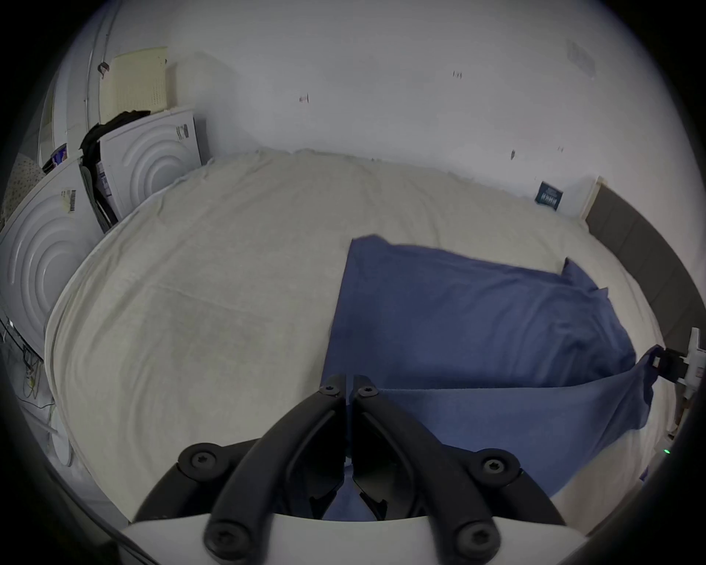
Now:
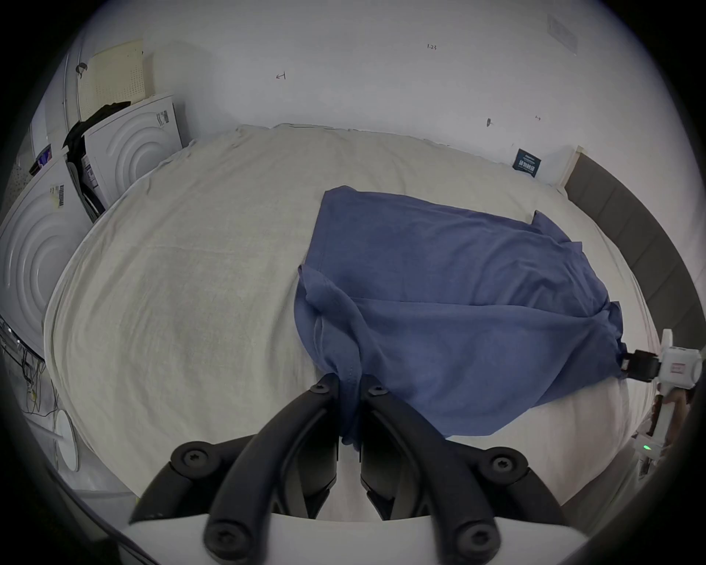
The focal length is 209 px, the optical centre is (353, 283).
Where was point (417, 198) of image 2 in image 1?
[452, 250]
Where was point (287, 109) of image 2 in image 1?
[309, 134]
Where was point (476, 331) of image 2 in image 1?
[511, 419]
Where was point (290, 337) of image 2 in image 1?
hidden
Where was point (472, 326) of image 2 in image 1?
[508, 415]
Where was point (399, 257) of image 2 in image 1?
[436, 333]
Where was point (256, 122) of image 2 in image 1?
[277, 145]
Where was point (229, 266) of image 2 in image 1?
[240, 330]
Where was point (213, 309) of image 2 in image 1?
[221, 383]
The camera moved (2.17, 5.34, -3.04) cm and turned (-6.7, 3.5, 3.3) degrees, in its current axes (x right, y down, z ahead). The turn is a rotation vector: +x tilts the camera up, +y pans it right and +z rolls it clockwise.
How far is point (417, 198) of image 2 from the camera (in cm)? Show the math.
Match in image 1: (452, 250)
Lens distortion: too large to triangulate
Depth by eye ≈ 33.7 cm
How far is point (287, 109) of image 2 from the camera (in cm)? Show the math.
Match in image 1: (309, 134)
Lens distortion: too large to triangulate
Depth by eye ≈ 72.6 cm
